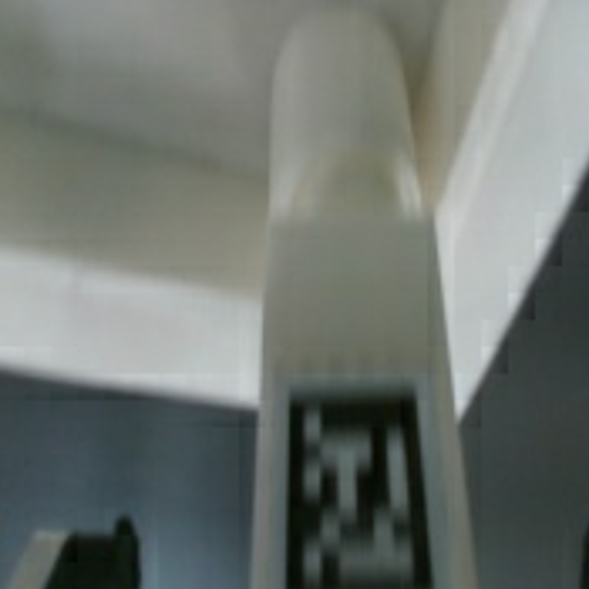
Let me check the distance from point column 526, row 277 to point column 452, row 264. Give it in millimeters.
19 millimetres
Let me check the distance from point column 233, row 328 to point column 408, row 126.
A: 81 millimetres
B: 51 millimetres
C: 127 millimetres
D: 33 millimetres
B: 51 millimetres
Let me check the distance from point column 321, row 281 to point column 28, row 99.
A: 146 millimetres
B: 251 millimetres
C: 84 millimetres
C: 84 millimetres
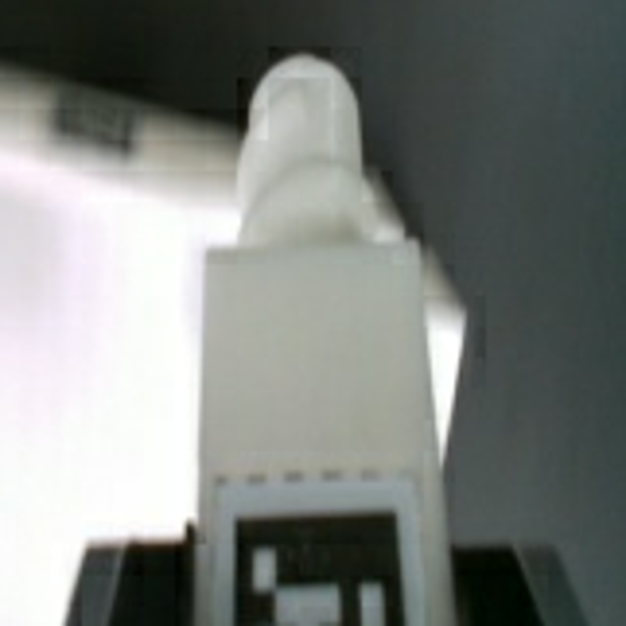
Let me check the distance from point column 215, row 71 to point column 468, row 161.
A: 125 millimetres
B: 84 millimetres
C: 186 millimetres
B: 84 millimetres
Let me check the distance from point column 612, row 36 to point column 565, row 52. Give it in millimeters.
15 millimetres
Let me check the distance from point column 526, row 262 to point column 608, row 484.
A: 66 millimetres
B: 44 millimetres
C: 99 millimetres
A: 66 millimetres
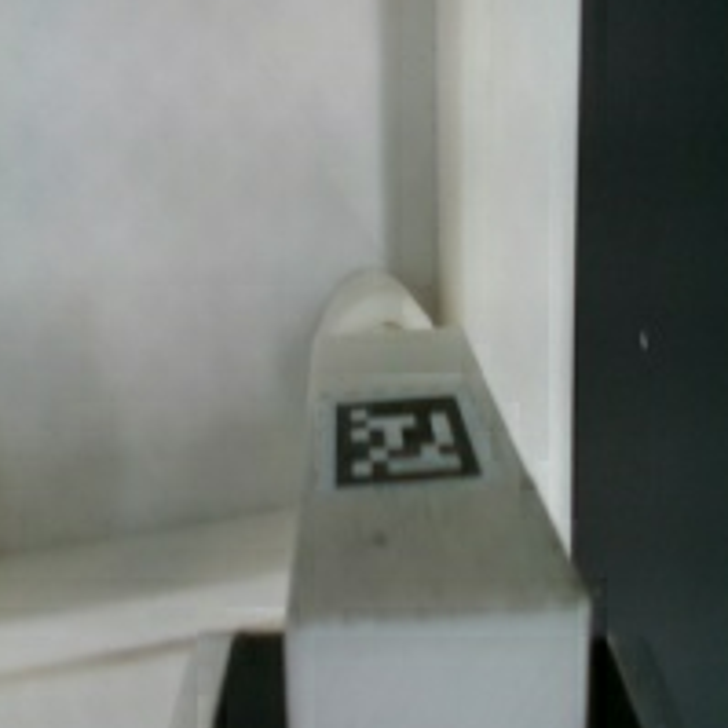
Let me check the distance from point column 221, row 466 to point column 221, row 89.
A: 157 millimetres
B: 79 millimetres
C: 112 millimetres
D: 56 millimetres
D: 56 millimetres
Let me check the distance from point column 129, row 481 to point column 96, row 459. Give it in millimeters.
9 millimetres
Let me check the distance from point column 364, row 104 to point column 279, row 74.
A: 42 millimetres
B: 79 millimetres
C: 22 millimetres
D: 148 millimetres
C: 22 millimetres
